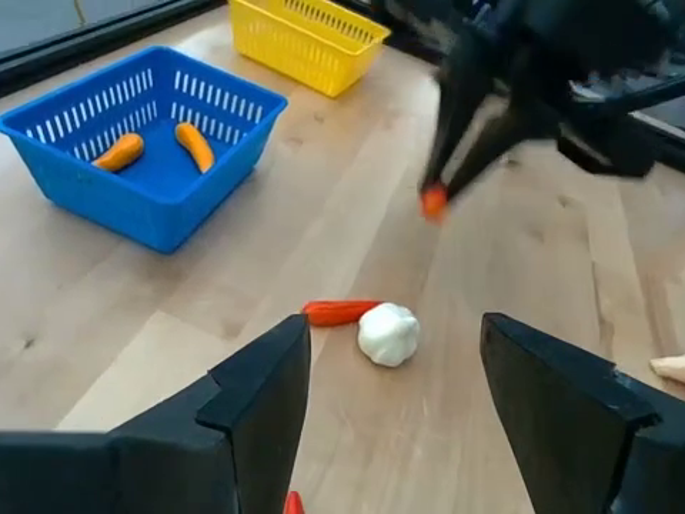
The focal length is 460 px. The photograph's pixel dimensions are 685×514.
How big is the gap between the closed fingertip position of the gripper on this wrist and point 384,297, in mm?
206

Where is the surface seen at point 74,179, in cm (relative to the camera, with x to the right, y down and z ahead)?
(-14.8, -4.3, 25.7)

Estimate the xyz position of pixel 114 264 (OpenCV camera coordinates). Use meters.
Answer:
(-0.134, 0.005, 0.275)

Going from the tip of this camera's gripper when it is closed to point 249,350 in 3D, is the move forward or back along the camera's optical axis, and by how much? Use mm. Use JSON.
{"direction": "back", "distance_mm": 26}

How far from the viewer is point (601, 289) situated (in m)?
0.387

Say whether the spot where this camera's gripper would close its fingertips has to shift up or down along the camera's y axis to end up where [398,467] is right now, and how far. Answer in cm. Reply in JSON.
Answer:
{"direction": "down", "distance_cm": 8.8}

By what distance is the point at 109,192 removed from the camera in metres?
0.254

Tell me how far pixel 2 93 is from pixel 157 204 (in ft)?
0.685

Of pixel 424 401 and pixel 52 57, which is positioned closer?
pixel 424 401

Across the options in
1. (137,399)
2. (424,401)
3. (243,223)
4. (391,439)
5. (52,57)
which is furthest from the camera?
(52,57)

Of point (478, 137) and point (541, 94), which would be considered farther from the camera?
point (478, 137)

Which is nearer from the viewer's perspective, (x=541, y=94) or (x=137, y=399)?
(x=137, y=399)

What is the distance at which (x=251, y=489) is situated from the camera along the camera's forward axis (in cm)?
6.7

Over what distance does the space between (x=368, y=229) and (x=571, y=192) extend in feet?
0.877

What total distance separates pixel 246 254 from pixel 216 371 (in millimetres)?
238

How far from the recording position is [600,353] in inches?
13.07

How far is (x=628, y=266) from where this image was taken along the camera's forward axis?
1.386ft

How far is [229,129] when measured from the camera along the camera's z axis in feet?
1.205

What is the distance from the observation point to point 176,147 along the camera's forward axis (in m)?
0.360

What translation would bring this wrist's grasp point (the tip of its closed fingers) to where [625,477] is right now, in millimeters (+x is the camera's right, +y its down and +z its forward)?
(24, 8, -52)

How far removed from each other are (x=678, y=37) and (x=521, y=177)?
289mm

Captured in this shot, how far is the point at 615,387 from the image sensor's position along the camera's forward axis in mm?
68

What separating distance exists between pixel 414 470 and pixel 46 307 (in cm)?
21.1

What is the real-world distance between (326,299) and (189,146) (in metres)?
0.162

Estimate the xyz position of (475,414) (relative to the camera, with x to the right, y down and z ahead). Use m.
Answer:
(0.078, 0.093, 0.268)

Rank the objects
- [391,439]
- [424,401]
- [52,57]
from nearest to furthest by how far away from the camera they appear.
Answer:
1. [391,439]
2. [424,401]
3. [52,57]

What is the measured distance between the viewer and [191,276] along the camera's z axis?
284 millimetres
